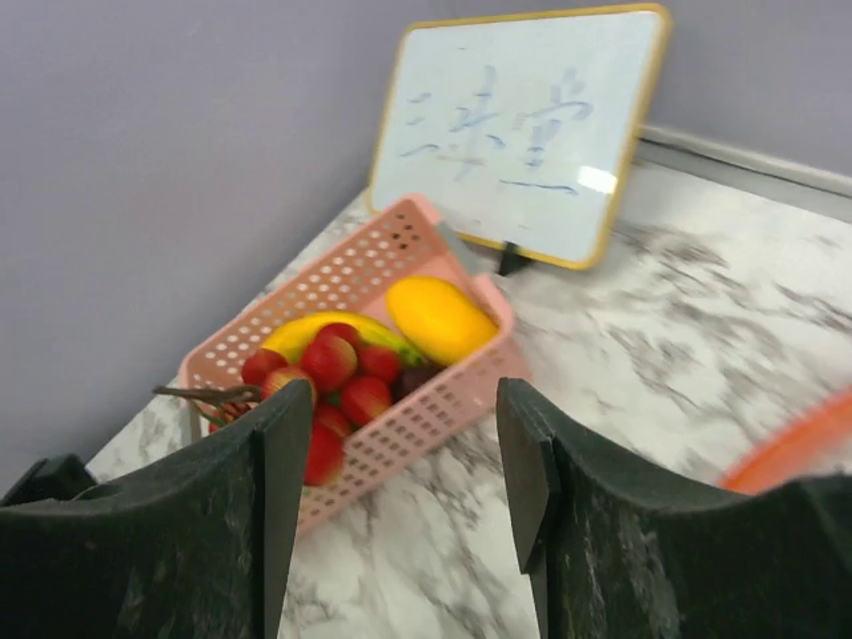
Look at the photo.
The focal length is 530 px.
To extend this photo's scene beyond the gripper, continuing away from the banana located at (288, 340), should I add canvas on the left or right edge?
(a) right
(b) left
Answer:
a
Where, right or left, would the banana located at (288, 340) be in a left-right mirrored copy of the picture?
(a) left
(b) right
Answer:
b
